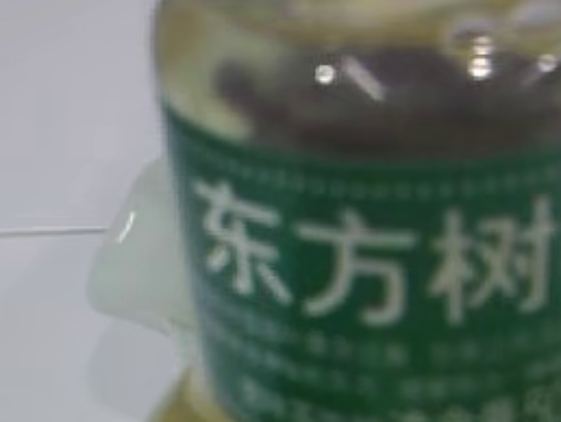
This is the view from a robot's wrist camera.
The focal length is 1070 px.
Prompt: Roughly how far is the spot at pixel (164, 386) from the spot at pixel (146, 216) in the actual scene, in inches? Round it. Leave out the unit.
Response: 2

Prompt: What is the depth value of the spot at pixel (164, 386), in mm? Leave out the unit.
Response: 332

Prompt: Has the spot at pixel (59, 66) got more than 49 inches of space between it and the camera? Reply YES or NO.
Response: NO

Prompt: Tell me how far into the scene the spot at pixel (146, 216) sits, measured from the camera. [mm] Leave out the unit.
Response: 322

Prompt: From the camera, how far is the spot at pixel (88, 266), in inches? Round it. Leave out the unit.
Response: 16

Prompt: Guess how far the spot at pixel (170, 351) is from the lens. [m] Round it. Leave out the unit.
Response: 0.35

